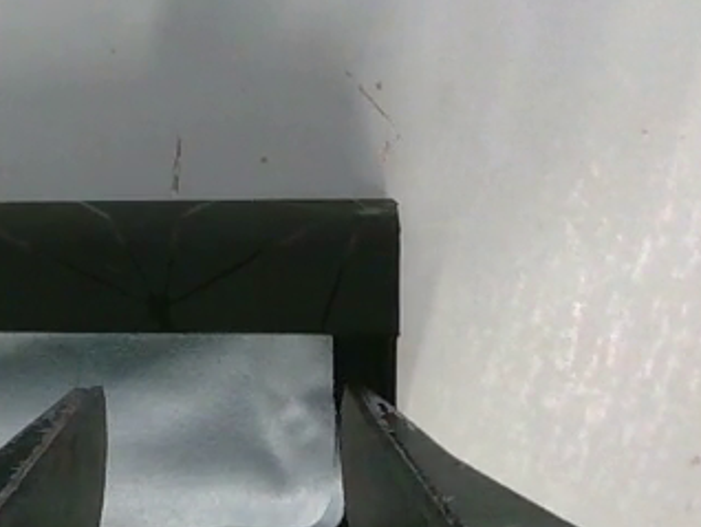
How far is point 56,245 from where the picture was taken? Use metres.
Around 0.145 m.
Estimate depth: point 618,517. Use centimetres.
17.8 cm from the camera.
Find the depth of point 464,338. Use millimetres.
172 mm, roughly.
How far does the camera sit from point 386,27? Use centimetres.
Estimated at 16.2 cm.
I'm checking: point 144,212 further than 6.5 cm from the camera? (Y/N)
Y
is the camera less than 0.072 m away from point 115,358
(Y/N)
N
